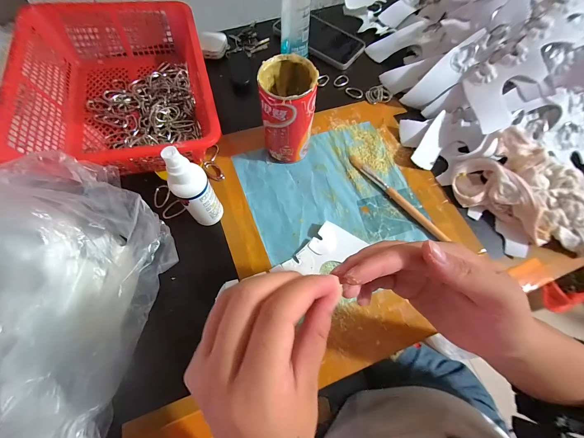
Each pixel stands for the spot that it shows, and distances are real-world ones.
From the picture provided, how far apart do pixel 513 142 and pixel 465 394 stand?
377 mm

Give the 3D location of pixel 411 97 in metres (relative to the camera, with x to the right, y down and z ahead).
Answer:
(0.183, -0.186, 0.388)

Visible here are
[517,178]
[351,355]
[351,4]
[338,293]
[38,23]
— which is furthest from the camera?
[351,4]

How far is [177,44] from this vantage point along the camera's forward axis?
0.427m

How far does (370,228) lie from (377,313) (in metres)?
0.104

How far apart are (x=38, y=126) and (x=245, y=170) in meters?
0.251

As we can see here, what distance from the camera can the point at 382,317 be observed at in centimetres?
29.3

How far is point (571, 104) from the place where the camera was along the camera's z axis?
334 millimetres

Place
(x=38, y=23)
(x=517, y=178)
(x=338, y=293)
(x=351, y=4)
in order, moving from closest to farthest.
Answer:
1. (x=338, y=293)
2. (x=517, y=178)
3. (x=38, y=23)
4. (x=351, y=4)

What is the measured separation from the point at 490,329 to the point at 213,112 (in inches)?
13.16

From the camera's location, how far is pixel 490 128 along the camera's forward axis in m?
0.336

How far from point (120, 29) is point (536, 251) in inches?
26.58

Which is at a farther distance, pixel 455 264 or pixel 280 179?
pixel 280 179

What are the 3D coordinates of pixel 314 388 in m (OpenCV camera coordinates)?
(0.012, 0.094, 0.141)

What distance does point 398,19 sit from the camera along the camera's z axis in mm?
466

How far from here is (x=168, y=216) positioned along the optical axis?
1.106 feet

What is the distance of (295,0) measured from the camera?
0.332 m

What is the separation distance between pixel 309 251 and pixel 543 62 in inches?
15.28

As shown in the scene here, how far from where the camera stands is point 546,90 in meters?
0.332

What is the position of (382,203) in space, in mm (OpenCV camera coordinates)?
(123, -21, 344)

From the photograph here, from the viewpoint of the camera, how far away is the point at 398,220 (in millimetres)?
334

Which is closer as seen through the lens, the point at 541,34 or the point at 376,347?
the point at 376,347

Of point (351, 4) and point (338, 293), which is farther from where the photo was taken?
point (351, 4)
